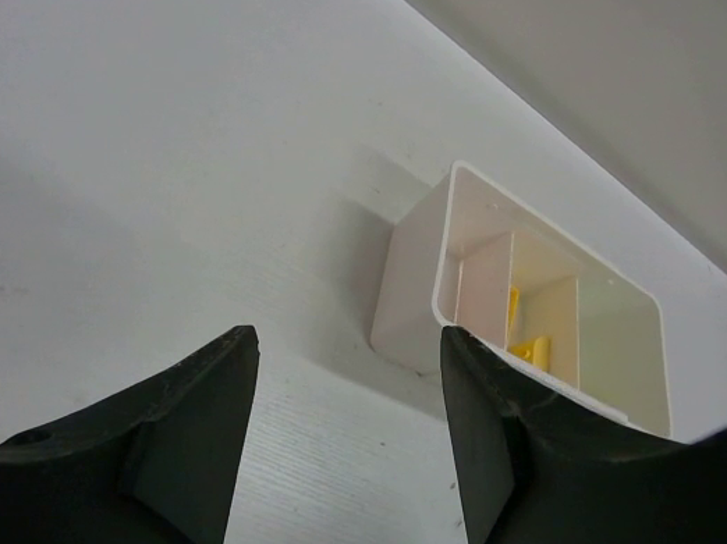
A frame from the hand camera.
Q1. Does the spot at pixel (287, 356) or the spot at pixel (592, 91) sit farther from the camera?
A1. the spot at pixel (592, 91)

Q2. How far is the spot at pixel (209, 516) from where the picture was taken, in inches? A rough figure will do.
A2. 4 inches

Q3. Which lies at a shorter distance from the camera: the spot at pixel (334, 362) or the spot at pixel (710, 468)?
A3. the spot at pixel (710, 468)

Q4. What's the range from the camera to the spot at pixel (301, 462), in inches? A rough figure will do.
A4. 14 inches

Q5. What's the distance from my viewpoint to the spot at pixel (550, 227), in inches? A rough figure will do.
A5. 17 inches

